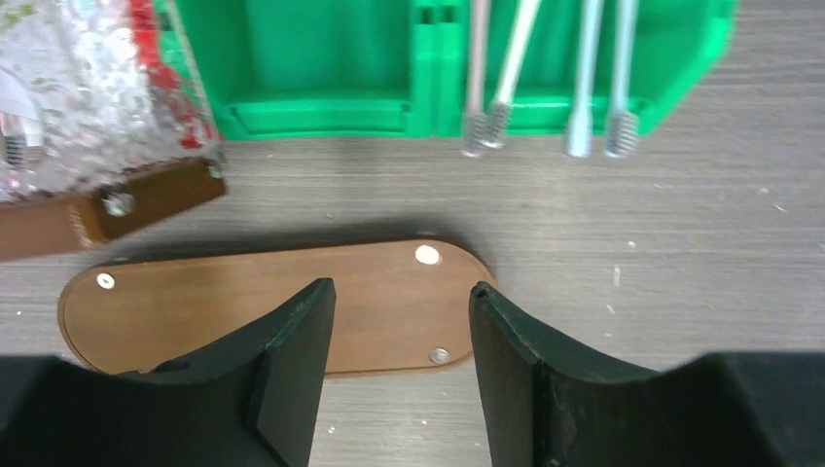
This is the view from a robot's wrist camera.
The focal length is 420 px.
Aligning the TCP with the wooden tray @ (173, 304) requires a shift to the left.
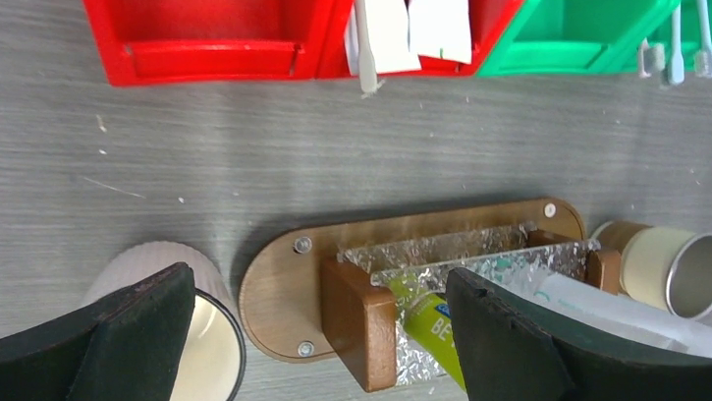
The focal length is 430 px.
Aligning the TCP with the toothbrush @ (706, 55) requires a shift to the right.
